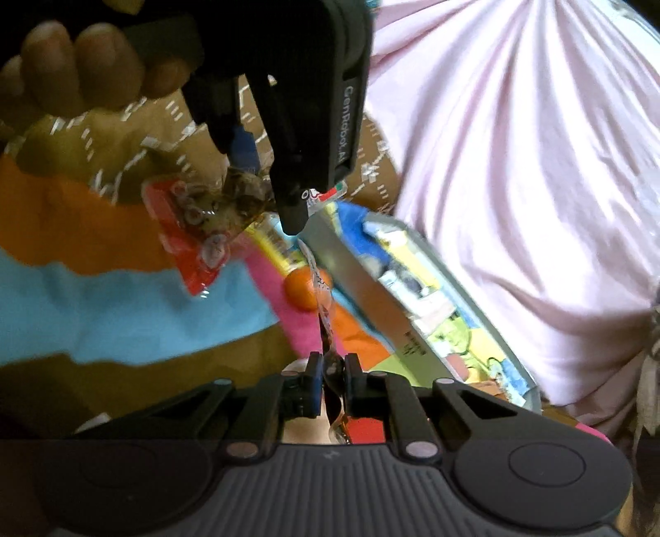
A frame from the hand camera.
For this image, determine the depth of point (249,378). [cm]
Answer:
19.1cm
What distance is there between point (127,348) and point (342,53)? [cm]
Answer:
16.5cm
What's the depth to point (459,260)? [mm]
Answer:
481mm
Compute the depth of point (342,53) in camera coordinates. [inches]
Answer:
2.7in
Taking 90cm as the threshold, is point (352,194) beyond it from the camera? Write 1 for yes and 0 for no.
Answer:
0
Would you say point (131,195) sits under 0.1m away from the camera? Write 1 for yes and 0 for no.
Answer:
0
